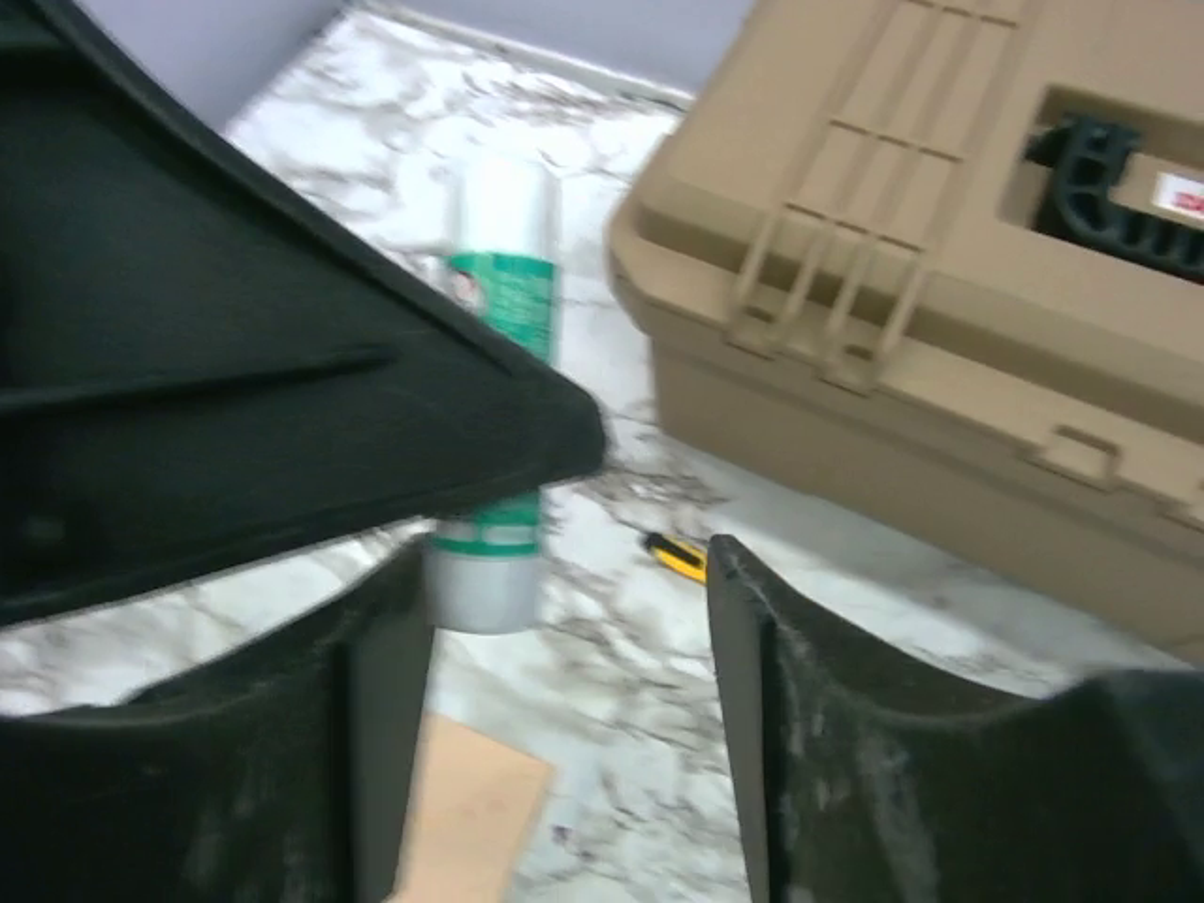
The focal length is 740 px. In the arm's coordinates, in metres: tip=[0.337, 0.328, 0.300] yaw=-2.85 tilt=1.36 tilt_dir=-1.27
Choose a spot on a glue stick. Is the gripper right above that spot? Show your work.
Glue stick: pixel (486, 554)
Spot straight below the gripper: (578, 553)
Offset right in the image ≈ -0.011 m
Offset up in the image ≈ -0.012 m
Image right, in the arm's axes = (cos(yaw), sin(yaw)) = (cos(-2.85), sin(-2.85)) = (-0.958, -0.287)
Image up, in the arm's axes = (-sin(yaw), cos(yaw)) = (0.287, -0.958)
Move = offset right × image right + offset up × image up = -0.011 × (-0.958, -0.287) + (-0.012) × (0.287, -0.958) = (0.007, 0.015) m
New position = tip + move = (0.337, 0.328) + (0.007, 0.015) = (0.344, 0.343) m
Length of the move = √(0.007² + 0.015²) = 0.017 m
Lined up (within 0.02 m)? 0.017 < 0.02, so yes
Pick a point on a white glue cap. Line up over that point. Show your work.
White glue cap: pixel (503, 205)
Spot straight below the gripper: (578, 553)
Offset right in the image ≈ -0.006 m
Offset up in the image ≈ 0.033 m
Image right, in the arm's axes = (cos(yaw), sin(yaw)) = (cos(-2.85), sin(-2.85)) = (-0.958, -0.287)
Image up, in the arm's axes = (-sin(yaw), cos(yaw)) = (0.287, -0.958)
Move = offset right × image right + offset up × image up = -0.006 × (-0.958, -0.287) + 0.033 × (0.287, -0.958) = (0.015, -0.030) m
New position = tip + move = (0.337, 0.328) + (0.015, -0.030) = (0.352, 0.298) m
Length of the move = √(0.015² + (-0.030)²) = 0.034 m
Already lined up (within 0.02 m)? 0.034 ≥ 0.02, so no
